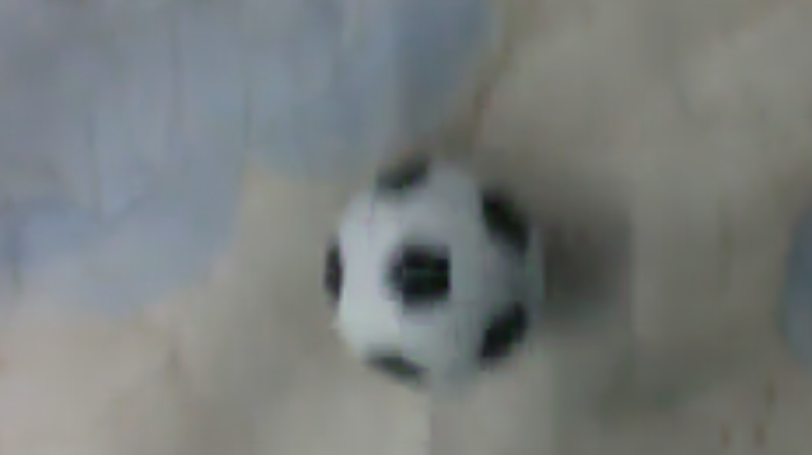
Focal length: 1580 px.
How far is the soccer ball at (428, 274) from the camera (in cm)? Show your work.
Real size ~ 3.8 cm
Edges: (337, 229), (531, 326)
Size in pixels = sqrt((531 - 337)**2 + (326 - 229)**2) = 217 px
Distance from the camera = focal length * real size / size in pixels = 1580 * 3.8 / 217 = 27.7 cm
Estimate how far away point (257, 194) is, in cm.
29.2
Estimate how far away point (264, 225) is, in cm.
29.2
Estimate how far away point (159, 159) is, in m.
0.292
